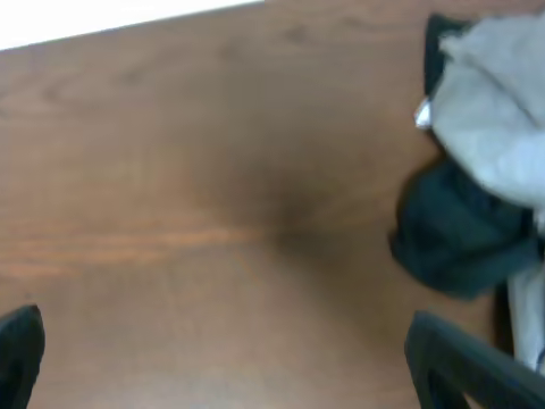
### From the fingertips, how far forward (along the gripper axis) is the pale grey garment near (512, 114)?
~26.6 cm

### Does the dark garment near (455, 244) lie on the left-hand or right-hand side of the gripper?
Right

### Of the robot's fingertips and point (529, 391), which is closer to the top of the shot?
The robot's fingertips

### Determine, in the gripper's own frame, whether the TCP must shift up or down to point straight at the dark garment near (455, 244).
Down

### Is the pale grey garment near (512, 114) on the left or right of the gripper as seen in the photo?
Right

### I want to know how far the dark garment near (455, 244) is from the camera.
~32.9 cm

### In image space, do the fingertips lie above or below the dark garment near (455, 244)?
Below

